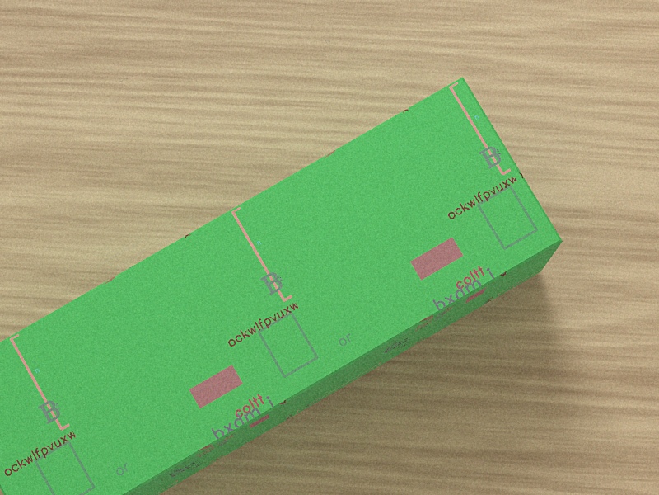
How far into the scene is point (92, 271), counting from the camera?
0.714 m

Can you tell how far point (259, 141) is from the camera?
0.721 m

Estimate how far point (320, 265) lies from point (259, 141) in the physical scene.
0.095 m

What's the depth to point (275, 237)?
0.641 m

